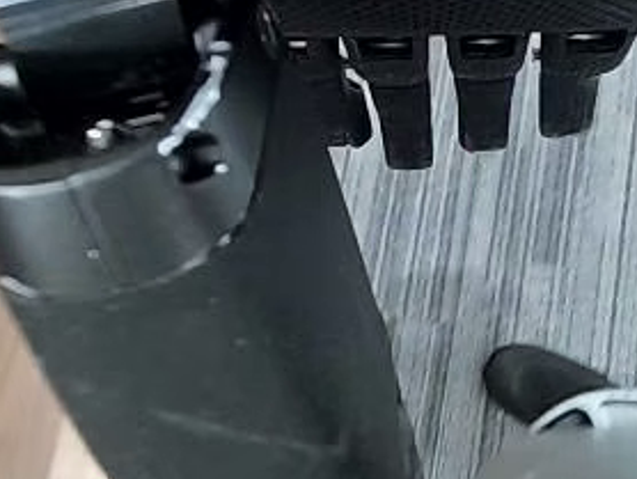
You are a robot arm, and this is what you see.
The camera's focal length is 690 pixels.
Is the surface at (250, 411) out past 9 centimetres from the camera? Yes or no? No
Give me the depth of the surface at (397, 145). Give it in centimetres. 14 centimetres
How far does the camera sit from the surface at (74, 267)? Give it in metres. 0.06 metres
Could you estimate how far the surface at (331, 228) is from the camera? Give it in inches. 3 inches
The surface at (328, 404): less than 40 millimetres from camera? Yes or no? No
